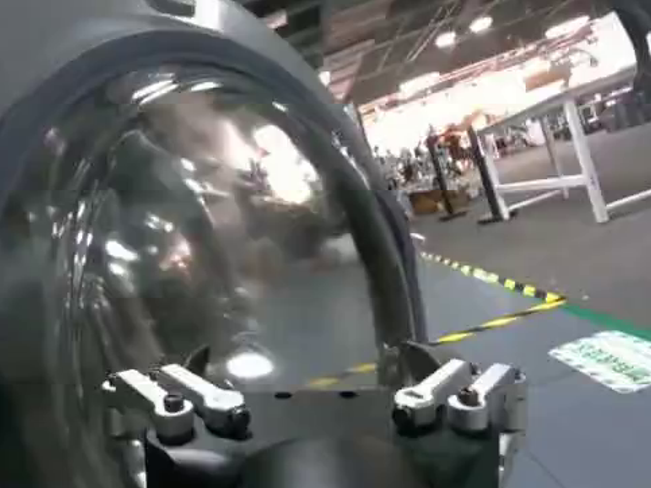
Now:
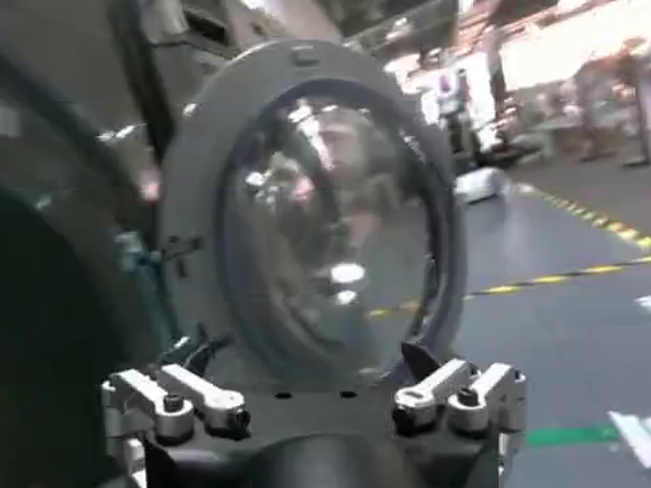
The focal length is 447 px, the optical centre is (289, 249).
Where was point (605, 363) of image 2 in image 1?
[553, 434]
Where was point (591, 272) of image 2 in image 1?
[491, 326]
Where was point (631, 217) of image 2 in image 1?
[504, 268]
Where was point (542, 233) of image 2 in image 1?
[428, 290]
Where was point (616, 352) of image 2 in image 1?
[558, 418]
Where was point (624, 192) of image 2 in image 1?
[487, 245]
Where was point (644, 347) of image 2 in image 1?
[584, 408]
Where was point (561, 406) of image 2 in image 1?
out of view
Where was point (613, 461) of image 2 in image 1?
out of view
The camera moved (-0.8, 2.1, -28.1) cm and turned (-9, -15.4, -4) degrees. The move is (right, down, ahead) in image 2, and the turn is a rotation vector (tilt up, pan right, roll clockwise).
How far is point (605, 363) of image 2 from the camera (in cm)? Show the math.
Same point in image 1: (553, 434)
Lens distortion: small
Without the rotation = (553, 434) rotated by (9, 15.4, 4) degrees = (711, 412)
Parallax in x = 711 − 605 = 106 px
Pixels from centre = 711 − 289 = 422 px
Depth = (focal length × move right − pixels from centre × move ahead) / parallax = (447 × (-0.8) − 422 × (-28.1)) / 106 = (-357.6 − (-11858.2)) / 106 = 11500.6 / 106 = 108.5 cm
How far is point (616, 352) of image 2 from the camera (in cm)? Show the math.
Same point in image 1: (558, 418)
Lens distortion: small
Without the rotation = (558, 418) rotated by (9, 15.4, 4) degrees = (722, 396)
Parallax in x = 722 − 616 = 106 px
Pixels from centre = 722 − 289 = 433 px
Depth = (focal length × move right − pixels from centre × move ahead) / parallax = (447 × (-0.8) − 433 × (-28.1)) / 106 = (-357.6 − (-12167.3)) / 106 = 11809.7 / 106 = 111.4 cm
